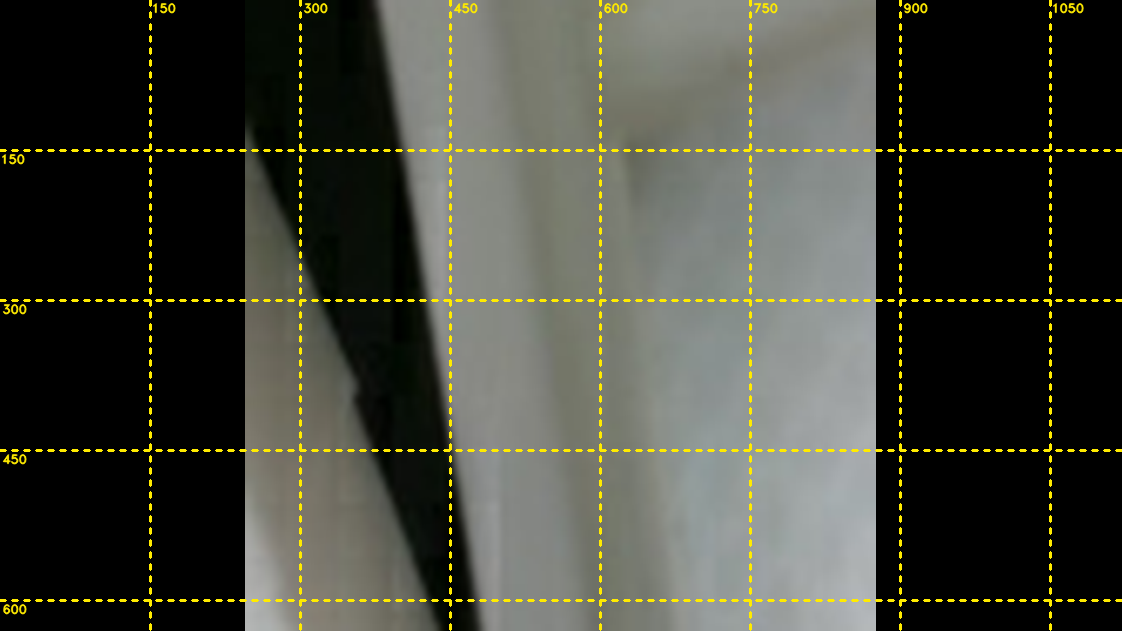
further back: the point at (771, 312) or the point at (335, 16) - the point at (335, 16)
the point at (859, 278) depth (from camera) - 91 millimeters
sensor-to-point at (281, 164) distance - 123 millimeters
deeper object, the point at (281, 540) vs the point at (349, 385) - the point at (349, 385)
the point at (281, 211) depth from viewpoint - 124 millimeters
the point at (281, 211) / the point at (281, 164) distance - 3 millimeters
